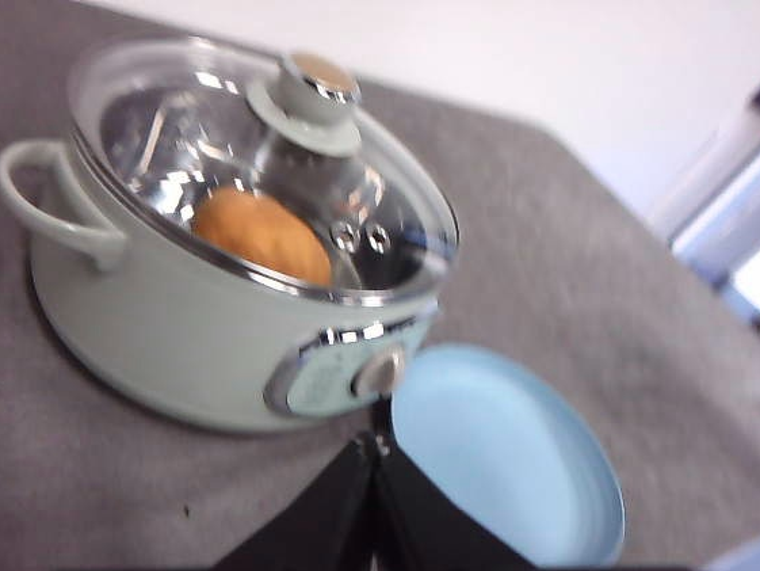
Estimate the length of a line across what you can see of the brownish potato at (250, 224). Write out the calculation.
Physical span ≈ 8.3 cm
Edges: (198, 205), (326, 253)
Span in the image = sqrt((326 - 198)^2 + (253 - 205)^2) = 137 px
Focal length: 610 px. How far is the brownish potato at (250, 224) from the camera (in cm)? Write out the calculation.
Distance = focal length * physical span / span in the image = 610 * 8.3 / 137 = 37.0 cm
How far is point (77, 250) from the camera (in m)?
0.28
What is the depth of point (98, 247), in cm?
28.0
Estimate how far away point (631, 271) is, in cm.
87.0
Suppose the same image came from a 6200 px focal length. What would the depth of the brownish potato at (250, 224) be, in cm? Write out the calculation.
Distance = focal length * physical span / span in the image = 6200 * 8.3 / 137 = 375.6 cm
